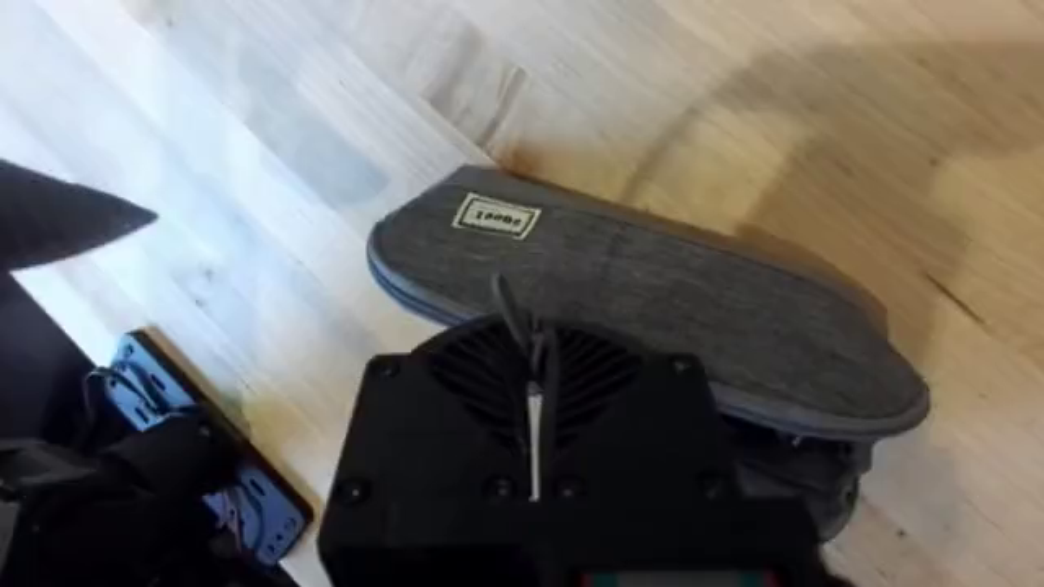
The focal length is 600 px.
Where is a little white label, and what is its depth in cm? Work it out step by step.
Position in the image: (486, 214)
Edges: (459, 209), (532, 227)
Apparent span = sqrt((532 - 459)^2 + (227 - 209)^2) = 75 px
Actual span: about 3.5 cm
Depth = focal length * actual span / apparent span = 600 * 3.5 / 75 = 28.0 cm
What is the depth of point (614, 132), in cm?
29.0
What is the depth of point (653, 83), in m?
0.28
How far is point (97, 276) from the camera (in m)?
0.46
